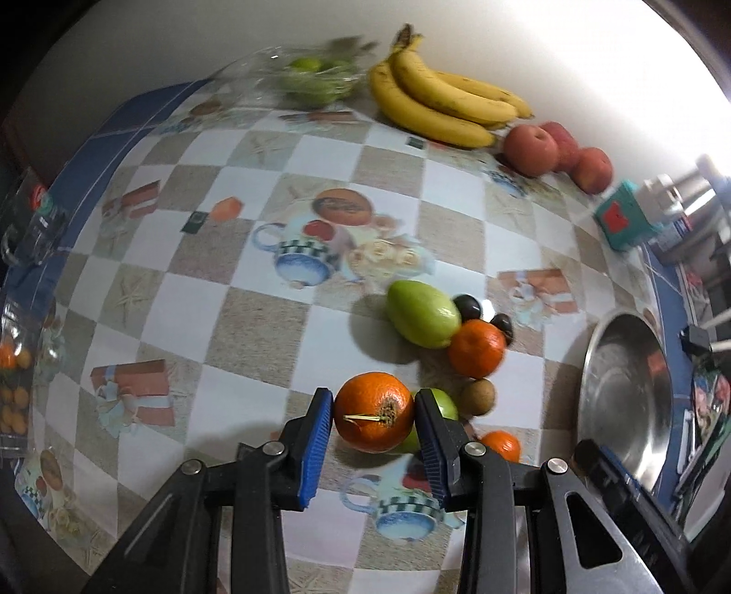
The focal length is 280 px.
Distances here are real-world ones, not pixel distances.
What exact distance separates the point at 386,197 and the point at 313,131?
0.124 metres

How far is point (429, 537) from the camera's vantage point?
155 millimetres

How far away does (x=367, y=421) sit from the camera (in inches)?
4.10

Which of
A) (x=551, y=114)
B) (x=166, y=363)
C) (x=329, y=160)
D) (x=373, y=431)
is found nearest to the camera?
(x=373, y=431)

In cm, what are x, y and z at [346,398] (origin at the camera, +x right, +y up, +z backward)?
(-0.9, -3.1, -11.0)

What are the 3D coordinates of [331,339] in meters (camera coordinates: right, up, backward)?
(-0.026, -0.012, -0.191)

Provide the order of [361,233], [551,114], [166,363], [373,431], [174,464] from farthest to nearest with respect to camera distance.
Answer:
1. [551,114]
2. [361,233]
3. [166,363]
4. [174,464]
5. [373,431]

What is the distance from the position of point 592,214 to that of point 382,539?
46.3 cm

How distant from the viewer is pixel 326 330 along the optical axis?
193mm

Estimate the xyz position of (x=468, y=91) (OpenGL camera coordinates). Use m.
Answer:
(0.120, 0.282, -0.241)

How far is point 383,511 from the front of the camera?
158 millimetres

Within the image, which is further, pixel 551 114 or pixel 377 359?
pixel 551 114

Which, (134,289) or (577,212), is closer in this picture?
(134,289)

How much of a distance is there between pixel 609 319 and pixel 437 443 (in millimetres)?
242

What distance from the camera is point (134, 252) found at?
0.187 m

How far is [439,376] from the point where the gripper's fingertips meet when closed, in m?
0.080

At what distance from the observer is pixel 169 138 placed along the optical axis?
0.228 metres

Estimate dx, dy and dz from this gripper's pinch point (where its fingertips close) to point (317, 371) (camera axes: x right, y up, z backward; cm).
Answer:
(-3.5, 0.2, -5.3)

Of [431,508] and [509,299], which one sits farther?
[509,299]

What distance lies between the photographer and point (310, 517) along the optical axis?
0.150 metres

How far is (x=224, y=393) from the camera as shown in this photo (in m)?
0.169

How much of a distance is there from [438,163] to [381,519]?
326 mm

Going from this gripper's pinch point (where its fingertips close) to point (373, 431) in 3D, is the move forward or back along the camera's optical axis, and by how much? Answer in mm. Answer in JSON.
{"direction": "back", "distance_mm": 27}

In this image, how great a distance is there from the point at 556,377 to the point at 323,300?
0.683ft

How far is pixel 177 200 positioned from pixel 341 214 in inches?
6.52

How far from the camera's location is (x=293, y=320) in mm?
192

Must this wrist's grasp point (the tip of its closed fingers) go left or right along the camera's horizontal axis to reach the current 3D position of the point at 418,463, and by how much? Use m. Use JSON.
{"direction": "right", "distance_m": 0.033}
